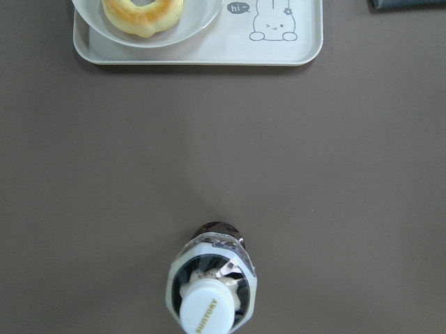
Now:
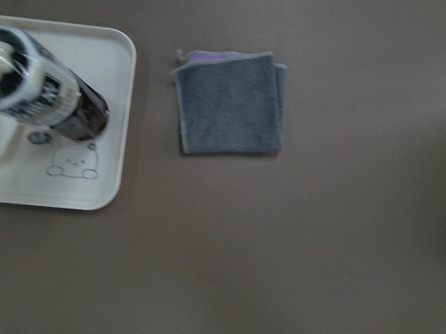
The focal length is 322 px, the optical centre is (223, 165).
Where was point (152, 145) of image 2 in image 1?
[344, 5]
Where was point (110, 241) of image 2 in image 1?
[316, 95]
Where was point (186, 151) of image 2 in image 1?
[378, 6]
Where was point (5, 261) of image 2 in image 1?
[220, 121]
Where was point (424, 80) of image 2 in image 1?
out of view
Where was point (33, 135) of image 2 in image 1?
[232, 5]
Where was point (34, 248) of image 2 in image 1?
[245, 108]
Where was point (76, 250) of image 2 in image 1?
[284, 106]
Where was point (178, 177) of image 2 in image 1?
[373, 32]
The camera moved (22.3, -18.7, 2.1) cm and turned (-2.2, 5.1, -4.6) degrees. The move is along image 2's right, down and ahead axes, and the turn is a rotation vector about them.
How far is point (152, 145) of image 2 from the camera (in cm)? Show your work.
In image 1: (344, 5)
Lens distortion: small
Corrected for the turn = (344, 5) rotated by (2.2, -5.1, 4.6) degrees = (327, 4)
Shift in x = 327 − 152 = 175 px
Pixels from centre = 327 − 223 = 104 px
Depth = (focal length × move right − pixels from centre × move ahead) ÷ shift = (322 × 22.3 − 104 × 2.1) ÷ 175 = (7180.6 − 218.4) ÷ 175 = 6962.2 ÷ 175 = 39.8 cm
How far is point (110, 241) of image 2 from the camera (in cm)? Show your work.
In image 1: (316, 95)
Lens distortion: small
Corrected for the turn = (316, 95) rotated by (2.2, -5.1, 4.6) degrees = (292, 90)
Shift in x = 292 − 110 = 182 px
Pixels from centre = 292 − 223 = 69 px
Depth = (focal length × move right − pixels from centre × move ahead) ÷ shift = (322 × 22.3 − 69 × 2.1) ÷ 182 = (7180.6 − 144.9) ÷ 182 = 7035.7 ÷ 182 = 38.7 cm
